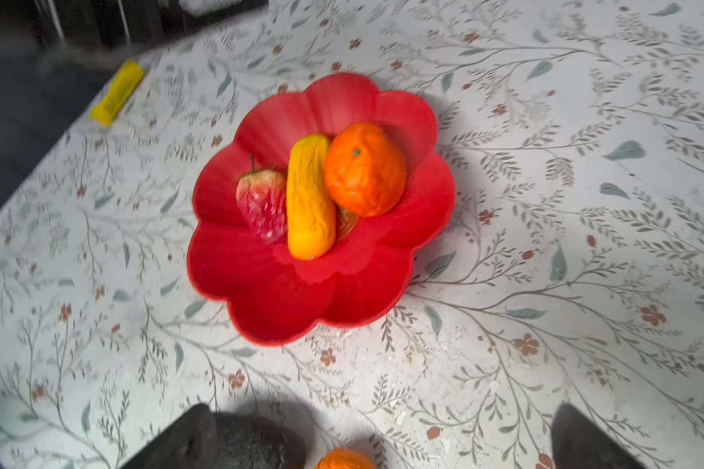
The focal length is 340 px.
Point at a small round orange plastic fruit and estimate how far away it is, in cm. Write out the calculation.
Location: (365, 173)
Opposite edges: (335, 138), (393, 206)
Apparent size = √((393 − 335)² + (206 − 138)²) = 89 px
Actual size ≈ 7.5 cm
Distance = focal length × actual size / apparent size = 340 × 7.5 / 89 = 28.7 cm
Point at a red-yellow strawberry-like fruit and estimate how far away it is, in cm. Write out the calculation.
Location: (260, 192)
Opposite edges: (237, 201), (285, 201)
Apparent size = 285 − 237 = 48 px
Actual size ≈ 4.5 cm
Distance = focal length × actual size / apparent size = 340 × 4.5 / 48 = 31.9 cm
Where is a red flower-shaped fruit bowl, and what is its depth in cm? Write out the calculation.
Location: (284, 294)
Opposite edges: (232, 319), (413, 95)
Apparent size = √((413 − 232)² + (319 − 95)²) = 288 px
Actual size ≈ 24.2 cm
Distance = focal length × actual size / apparent size = 340 × 24.2 / 288 = 28.6 cm
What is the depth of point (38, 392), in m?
0.356
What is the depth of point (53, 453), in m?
0.325
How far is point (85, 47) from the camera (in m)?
0.142
